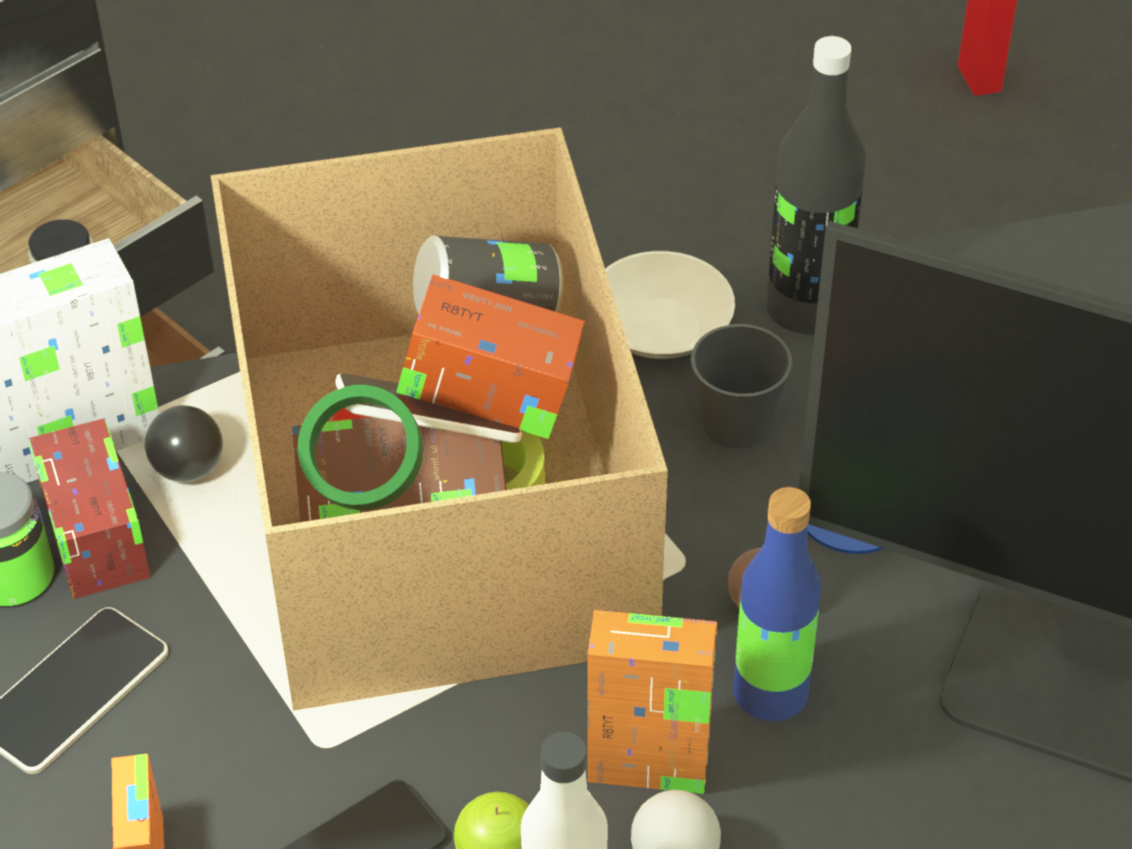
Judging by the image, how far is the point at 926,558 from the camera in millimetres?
1837

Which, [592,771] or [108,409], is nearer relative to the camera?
[592,771]

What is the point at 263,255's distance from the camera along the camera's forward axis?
2.019 meters

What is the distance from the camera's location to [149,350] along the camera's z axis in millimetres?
3291

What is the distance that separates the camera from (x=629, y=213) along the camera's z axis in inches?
137.64

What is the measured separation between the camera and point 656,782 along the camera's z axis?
178.9 cm

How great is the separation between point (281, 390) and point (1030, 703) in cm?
71.4

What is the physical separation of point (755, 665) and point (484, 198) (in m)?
0.497

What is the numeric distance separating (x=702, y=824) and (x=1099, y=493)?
14.95 inches

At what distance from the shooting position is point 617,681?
1.698 meters

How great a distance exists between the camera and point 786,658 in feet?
5.835

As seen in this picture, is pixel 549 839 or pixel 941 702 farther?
pixel 941 702

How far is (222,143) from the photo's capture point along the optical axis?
3.610 metres

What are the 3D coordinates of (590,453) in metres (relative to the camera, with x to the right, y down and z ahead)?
(0.021, 0.025, 2.026)

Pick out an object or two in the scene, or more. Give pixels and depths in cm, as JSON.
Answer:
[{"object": "phone", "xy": [74, 688], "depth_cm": 185.4}, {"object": "ball", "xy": [183, 443], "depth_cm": 196.2}]

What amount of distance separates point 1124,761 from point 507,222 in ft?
2.301

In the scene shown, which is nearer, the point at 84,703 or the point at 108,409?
the point at 84,703

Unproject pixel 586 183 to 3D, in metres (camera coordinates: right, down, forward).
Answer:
(0.031, -0.368, 3.543)
